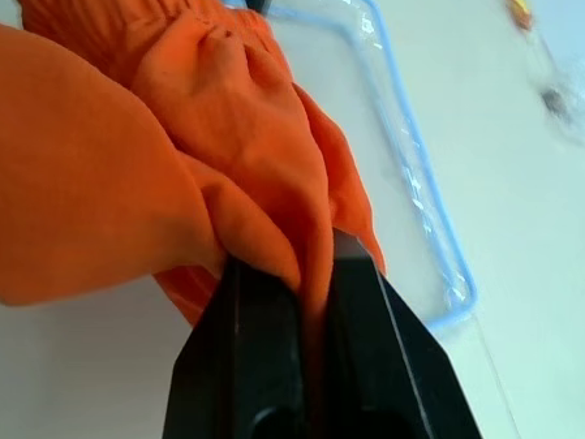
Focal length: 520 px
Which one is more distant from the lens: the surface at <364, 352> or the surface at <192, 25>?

the surface at <192, 25>

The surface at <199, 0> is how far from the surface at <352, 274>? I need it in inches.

approx. 3.2 in

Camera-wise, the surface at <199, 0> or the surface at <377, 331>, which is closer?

the surface at <377, 331>

